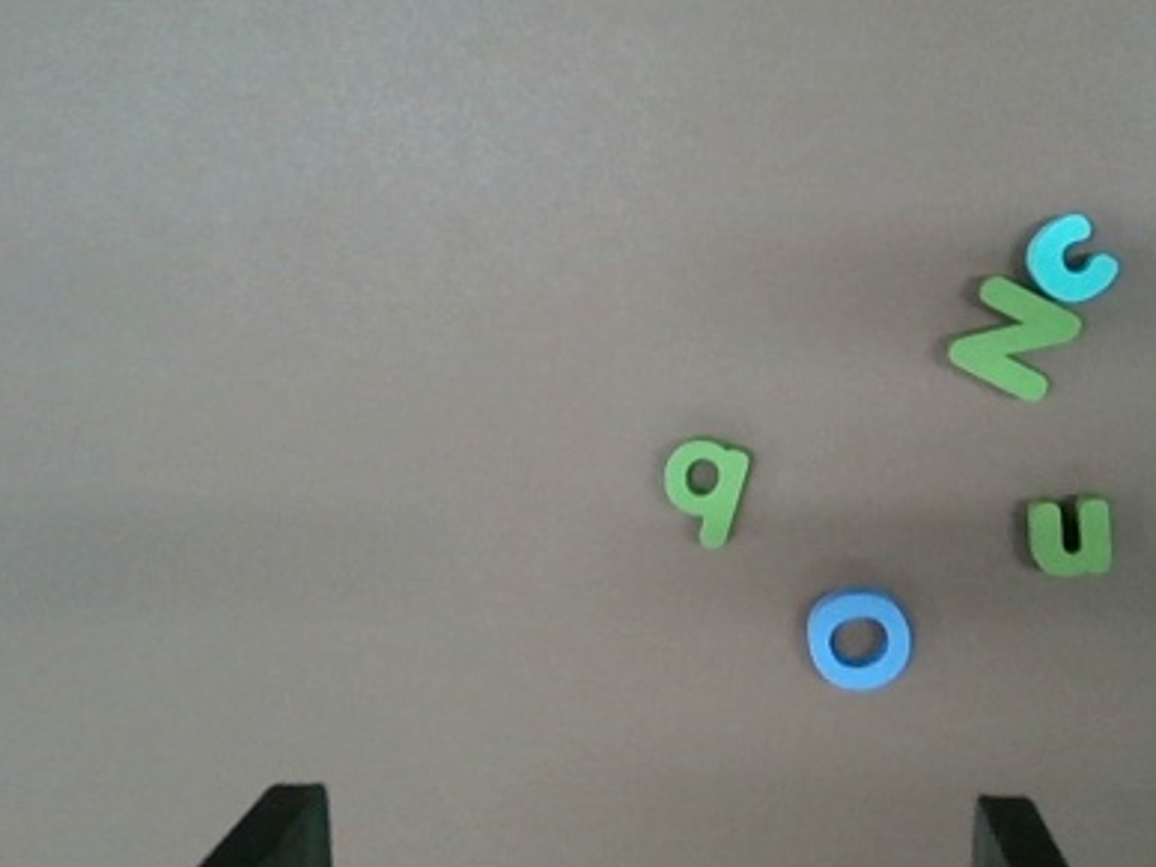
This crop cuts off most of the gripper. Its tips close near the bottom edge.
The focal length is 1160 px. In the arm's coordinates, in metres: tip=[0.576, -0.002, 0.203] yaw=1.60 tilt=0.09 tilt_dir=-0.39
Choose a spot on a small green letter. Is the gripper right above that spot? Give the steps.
Small green letter: pixel (710, 502)
Where the gripper would land: (714, 511)
Gap right in the picture ≈ -0.001 m
Gap up in the picture ≈ 0.003 m
Picture right, in the arm's axes = (cos(yaw), sin(yaw)) = (cos(1.60), sin(1.60)) = (-0.029, 1.000)
Picture up, in the arm's axes = (-sin(yaw), cos(yaw)) = (-1.000, -0.029)
Move = gap right × picture right + gap up × picture up = -0.001 × (-0.029, 1.000) + 0.003 × (-1.000, -0.029) = (-0.003, -0.001) m
Goal = tip + move = (0.576, -0.002) + (-0.003, -0.001) = (0.573, -0.003) m
Distance to move = √((-0.003)² + (-0.001)²) = 0.003 m
Lined up (within 0.02 m)? 0.003 < 0.02, so yes
